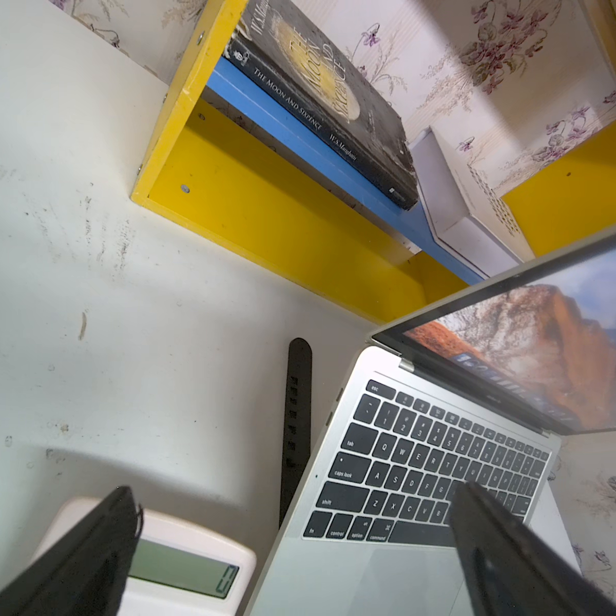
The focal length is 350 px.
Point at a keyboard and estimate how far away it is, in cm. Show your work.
Pixel: (413, 447)
Edge pixels: (407, 543), (458, 414)
Size in pixels = sqrt((458 - 407)^2 + (543 - 414)^2) = 139 px
True size ≈ 9.8 cm
Distance from the camera = focal length * true size / size in pixels = 350 * 9.8 / 139 = 24.7 cm
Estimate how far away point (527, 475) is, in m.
0.331
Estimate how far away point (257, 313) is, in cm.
36.8
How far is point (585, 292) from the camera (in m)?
0.162
